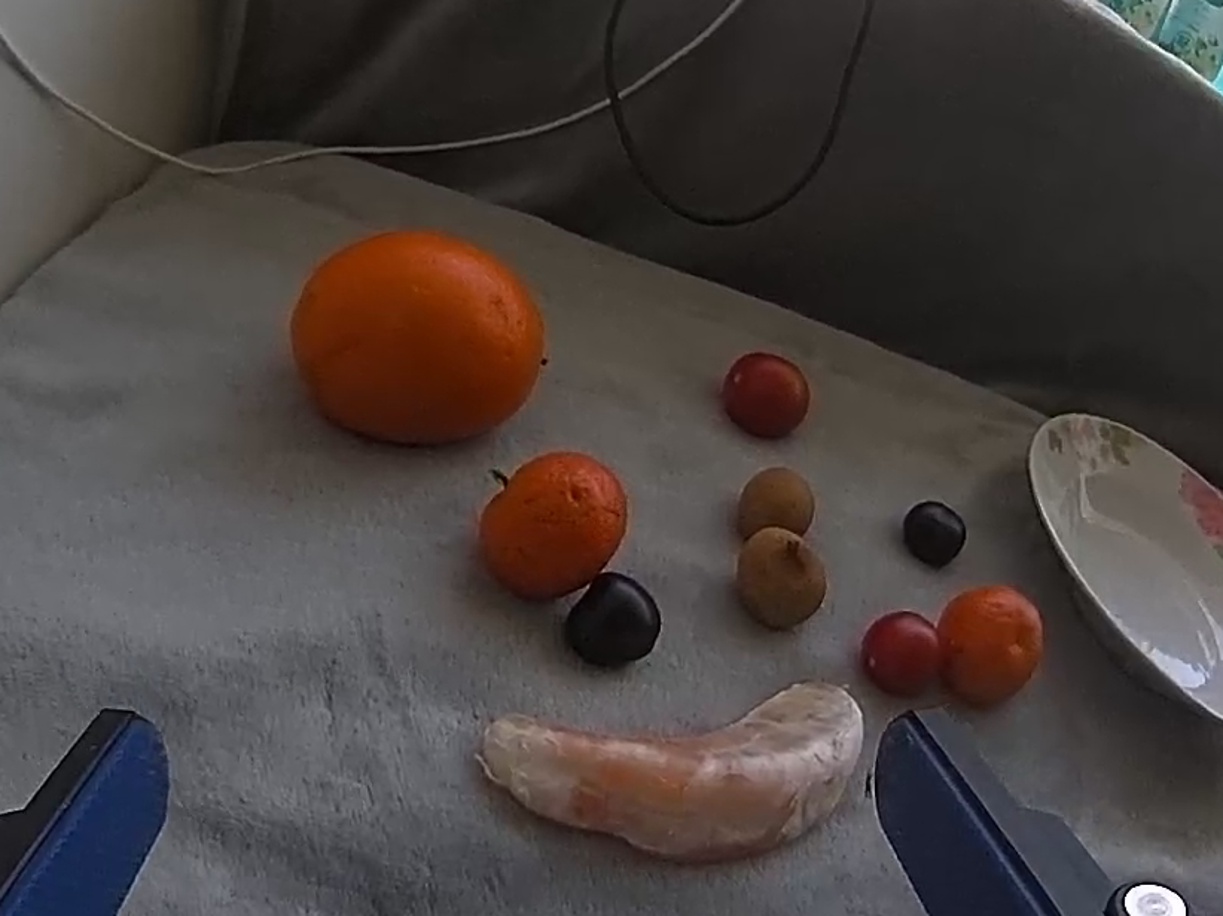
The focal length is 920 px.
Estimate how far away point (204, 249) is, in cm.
32.4
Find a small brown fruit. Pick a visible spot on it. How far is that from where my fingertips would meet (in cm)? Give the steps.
Where the fingertips would meet: at (519, 696), depth ≈ 13.1 cm
Small brown fruit: at (783, 582), depth ≈ 25.6 cm
Ahead = object depth - fingertip depth = 25.6 - 13.1 = 12.5 cm
Right of the fingertips ≈ 7.6 cm
Down from the fingertips ≈ 0.1 cm
Distance = √(ahead² + right² + down²) = √(12.5² + 7.6² + 0.1²) = 14.6 cm
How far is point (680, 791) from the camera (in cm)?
18.8
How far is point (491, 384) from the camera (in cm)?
26.3
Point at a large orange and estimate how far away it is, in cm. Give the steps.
Position in the image: (411, 326)
Opposite edges: (290, 337), (542, 337)
Span in pixels = 542 - 290 = 252 px
Actual span ≈ 7.4 cm
Depth = focal length · actual span / span in pixels = 920 · 7.4 / 252 = 27.0 cm
